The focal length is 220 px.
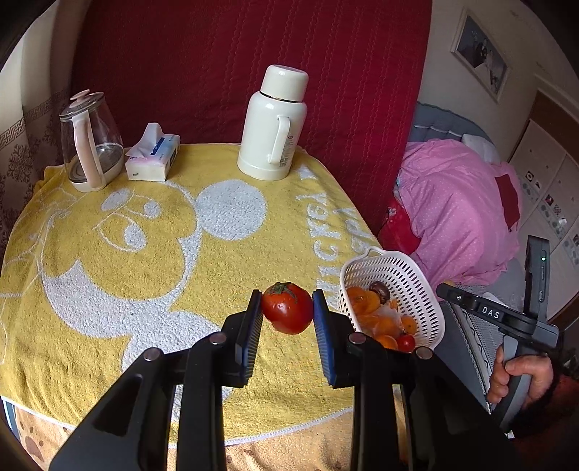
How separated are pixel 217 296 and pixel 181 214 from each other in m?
0.164

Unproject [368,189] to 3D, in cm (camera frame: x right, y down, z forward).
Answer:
(45.6, -28.0, 117.0)

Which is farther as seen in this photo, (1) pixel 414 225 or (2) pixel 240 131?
(1) pixel 414 225

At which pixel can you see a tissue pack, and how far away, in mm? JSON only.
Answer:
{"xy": [154, 155], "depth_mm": 373}

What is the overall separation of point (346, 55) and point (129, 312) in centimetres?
117.0

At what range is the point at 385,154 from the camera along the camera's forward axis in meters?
1.076

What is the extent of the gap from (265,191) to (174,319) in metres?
0.301

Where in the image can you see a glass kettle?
(90, 144)

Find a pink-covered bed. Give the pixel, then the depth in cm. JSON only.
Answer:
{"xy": [460, 217], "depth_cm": 86.3}

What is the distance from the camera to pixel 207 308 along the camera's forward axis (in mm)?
274

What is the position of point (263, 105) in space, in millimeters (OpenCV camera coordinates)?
(-45, -254, 367)

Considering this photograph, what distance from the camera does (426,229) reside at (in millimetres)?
1039

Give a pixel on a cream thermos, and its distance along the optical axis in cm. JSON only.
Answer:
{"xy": [271, 126], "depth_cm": 38.7}

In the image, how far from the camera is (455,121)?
124.3 centimetres

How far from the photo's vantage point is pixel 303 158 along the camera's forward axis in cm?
58.2

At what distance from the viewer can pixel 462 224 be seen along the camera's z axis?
2.798 feet

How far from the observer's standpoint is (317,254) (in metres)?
0.382

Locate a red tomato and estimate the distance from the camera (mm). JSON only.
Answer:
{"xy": [287, 308], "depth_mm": 109}

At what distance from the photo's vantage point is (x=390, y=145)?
3.451ft

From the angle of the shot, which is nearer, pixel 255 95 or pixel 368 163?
pixel 255 95

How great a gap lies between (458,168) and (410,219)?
477mm

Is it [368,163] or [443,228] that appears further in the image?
[368,163]
